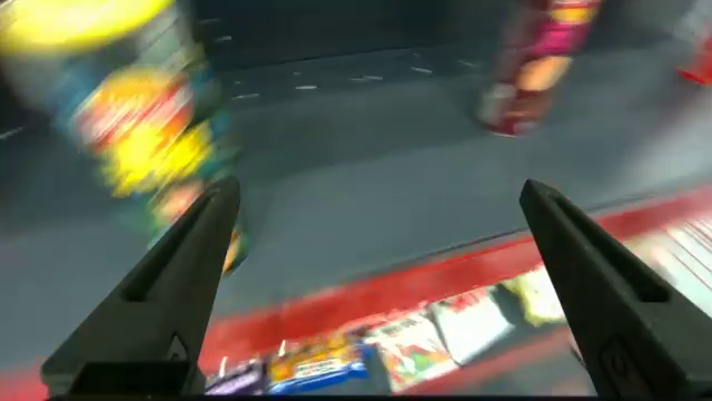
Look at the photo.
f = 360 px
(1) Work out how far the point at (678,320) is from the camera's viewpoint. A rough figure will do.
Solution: 0.07 metres
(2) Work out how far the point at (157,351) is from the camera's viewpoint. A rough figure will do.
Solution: 0.07 metres
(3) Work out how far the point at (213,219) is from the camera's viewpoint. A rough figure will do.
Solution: 0.10 metres
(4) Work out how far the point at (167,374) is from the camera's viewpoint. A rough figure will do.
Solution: 0.06 metres
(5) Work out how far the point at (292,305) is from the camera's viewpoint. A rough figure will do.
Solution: 0.28 metres
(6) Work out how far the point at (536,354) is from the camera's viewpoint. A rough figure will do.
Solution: 0.69 metres
